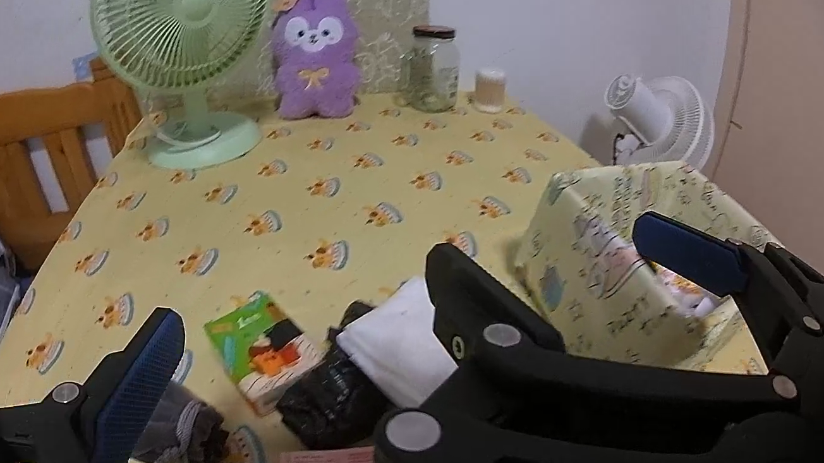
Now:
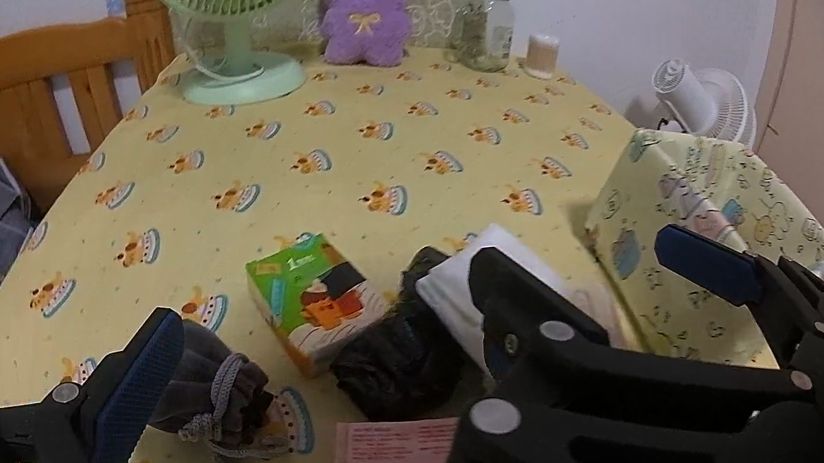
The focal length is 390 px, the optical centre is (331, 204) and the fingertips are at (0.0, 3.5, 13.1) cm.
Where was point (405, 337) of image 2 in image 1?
[333, 381]
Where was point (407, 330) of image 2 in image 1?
[334, 375]
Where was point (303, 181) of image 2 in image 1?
[255, 243]
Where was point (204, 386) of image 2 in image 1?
[171, 425]
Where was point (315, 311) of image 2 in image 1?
[260, 362]
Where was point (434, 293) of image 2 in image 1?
[351, 346]
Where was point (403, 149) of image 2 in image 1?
[347, 204]
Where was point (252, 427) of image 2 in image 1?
[213, 457]
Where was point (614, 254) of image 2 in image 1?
[542, 289]
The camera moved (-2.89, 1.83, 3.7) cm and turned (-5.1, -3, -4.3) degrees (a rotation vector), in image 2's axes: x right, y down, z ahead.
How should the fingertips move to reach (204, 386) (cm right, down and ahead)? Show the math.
In image 1: (171, 425)
Lens distortion: too large to triangulate
Depth ≈ 13.9 cm
Right of the camera ≈ -5.1 cm
Down from the camera ≈ 7.4 cm
Offset = (right, down, depth) − fingertips = (-5.1, 7.4, 13.9) − (0.0, 3.5, 13.1) = (-5.1, 3.9, 0.8) cm
Between the fingers? no
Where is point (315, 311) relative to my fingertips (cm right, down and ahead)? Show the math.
In image 1: (260, 362)
Lens distortion: too large to triangulate
Depth ≈ 18.9 cm
Right of the camera = (x − centre x) × depth ÷ focal length = (315 − 331) × 18.9 ÷ 390 = -0.8 cm
Down from the camera = (y − centre y) × depth ÷ focal length = (311 − 204) × 18.9 ÷ 390 = 5.2 cm
Offset = (right, down, depth) − fingertips = (-0.8, 5.2, 18.9) − (0.0, 3.5, 13.1) = (-0.8, 1.7, 5.8) cm
Between the fingers? no
